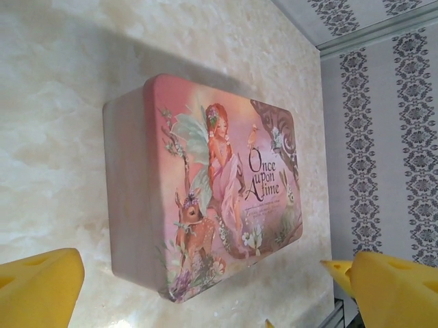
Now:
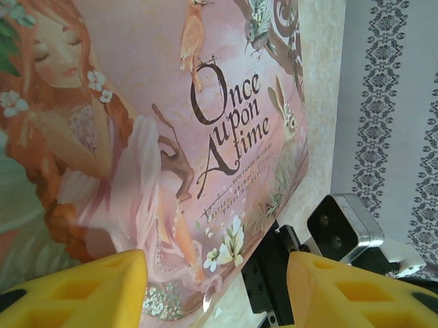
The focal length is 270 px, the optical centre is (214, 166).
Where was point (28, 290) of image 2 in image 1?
on the gripper
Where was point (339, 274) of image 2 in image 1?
on the gripper
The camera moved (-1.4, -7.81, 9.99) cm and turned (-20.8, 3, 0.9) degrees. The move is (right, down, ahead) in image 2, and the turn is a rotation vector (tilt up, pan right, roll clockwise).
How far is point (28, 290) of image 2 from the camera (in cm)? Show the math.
Match in image 1: it moves with the camera, so can't triangulate
Depth: about 6.4 cm
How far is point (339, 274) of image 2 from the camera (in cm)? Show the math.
Match in image 1: it moves with the camera, so can't triangulate
Depth: about 7.3 cm
